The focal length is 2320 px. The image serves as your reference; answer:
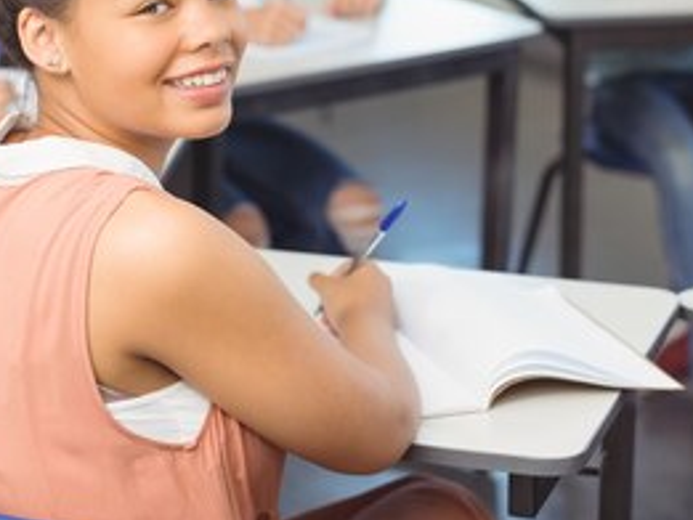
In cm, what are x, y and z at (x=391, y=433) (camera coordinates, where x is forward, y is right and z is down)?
(207, 4, 15)

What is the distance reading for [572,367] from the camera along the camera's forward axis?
2.26 meters

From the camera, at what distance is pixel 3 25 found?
2.09 meters

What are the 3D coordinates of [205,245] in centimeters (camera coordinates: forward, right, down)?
(191, -12, -1)

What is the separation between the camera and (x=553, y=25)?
3.90 metres

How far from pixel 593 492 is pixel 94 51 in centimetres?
190

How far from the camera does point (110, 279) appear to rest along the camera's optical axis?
1897 mm

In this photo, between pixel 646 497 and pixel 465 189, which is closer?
pixel 646 497

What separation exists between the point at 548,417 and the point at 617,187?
3347mm

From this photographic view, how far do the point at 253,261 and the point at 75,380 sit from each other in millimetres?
178

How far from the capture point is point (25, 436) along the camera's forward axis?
195 cm

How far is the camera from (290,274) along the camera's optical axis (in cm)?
256

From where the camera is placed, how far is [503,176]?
4.11 metres

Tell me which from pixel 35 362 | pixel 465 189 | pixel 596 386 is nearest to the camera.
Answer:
pixel 35 362

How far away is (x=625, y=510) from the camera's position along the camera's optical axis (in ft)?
7.67

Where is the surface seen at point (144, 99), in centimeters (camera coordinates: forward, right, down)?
(203, -18, -14)

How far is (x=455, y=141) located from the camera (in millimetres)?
5858

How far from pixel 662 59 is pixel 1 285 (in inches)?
100

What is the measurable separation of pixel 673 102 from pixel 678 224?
0.23 metres

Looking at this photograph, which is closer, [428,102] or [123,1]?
[123,1]

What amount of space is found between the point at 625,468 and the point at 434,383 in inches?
8.8

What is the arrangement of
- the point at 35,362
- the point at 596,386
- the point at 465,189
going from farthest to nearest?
the point at 465,189 → the point at 596,386 → the point at 35,362

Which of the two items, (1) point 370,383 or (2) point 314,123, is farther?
(2) point 314,123
